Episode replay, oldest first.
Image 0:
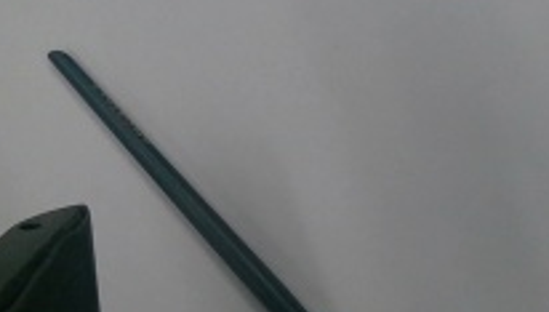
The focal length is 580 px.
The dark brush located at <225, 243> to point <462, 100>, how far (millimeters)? Point <462, 100> lies at a distance from the dark brush located at <225, 243> of about 84 millimetres.
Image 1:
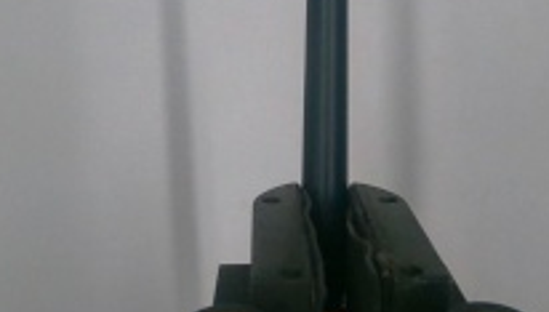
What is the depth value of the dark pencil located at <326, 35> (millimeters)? From the viewpoint of this photo, the dark pencil located at <326, 35> is 86 millimetres away.
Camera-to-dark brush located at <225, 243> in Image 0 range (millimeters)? Along the camera's viewing axis, the dark brush located at <225, 243> in Image 0 is 161 millimetres out.
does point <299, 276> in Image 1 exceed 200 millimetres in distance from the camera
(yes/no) no
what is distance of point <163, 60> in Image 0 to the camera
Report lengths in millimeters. Looking through the camera, point <163, 60> in Image 0 is about 173 millimetres away.
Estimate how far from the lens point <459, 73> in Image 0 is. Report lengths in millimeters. Along the camera's viewing axis, point <459, 73> in Image 0 is 179 millimetres out.
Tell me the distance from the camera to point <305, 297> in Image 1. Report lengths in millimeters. The depth of point <305, 297> in Image 1 is 71 millimetres.
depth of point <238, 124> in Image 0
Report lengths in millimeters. Point <238, 124> in Image 0 lies at roughly 171 millimetres from the camera.
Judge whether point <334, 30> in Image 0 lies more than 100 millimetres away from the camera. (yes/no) yes
